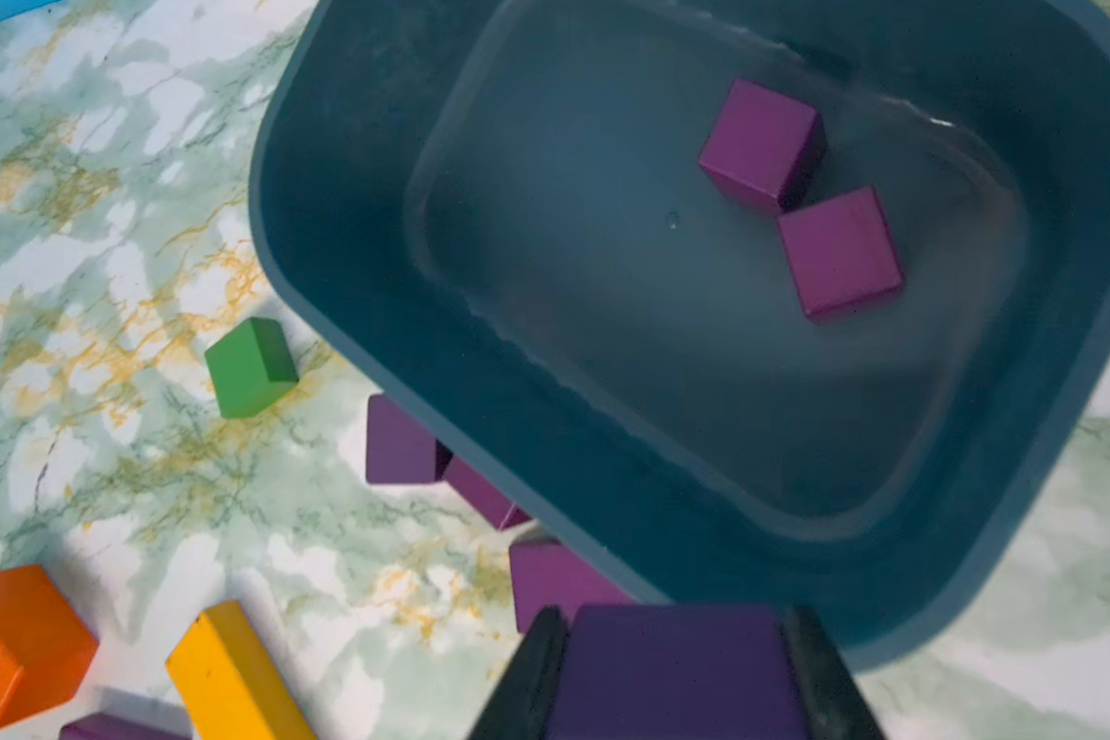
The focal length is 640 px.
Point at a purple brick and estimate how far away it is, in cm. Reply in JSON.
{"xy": [837, 239], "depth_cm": 18.5}
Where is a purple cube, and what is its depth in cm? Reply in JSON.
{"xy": [766, 144], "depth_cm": 19.6}
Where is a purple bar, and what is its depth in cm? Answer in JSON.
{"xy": [550, 574], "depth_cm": 21.7}
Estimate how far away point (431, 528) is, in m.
0.245
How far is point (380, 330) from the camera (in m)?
0.203
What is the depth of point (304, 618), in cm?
25.5
